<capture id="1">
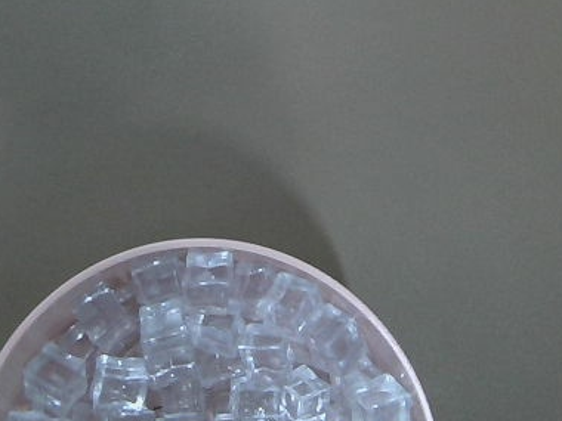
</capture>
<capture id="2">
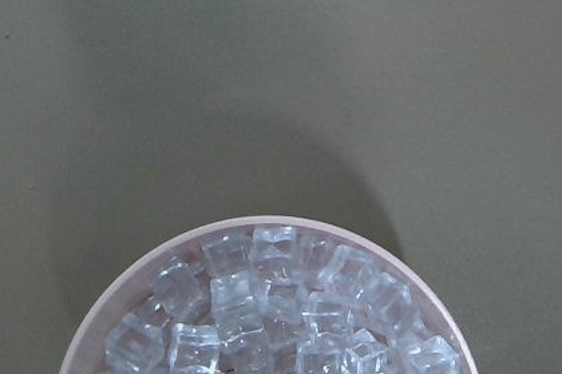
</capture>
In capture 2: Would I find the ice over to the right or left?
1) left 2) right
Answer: 1
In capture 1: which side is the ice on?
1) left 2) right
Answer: 1
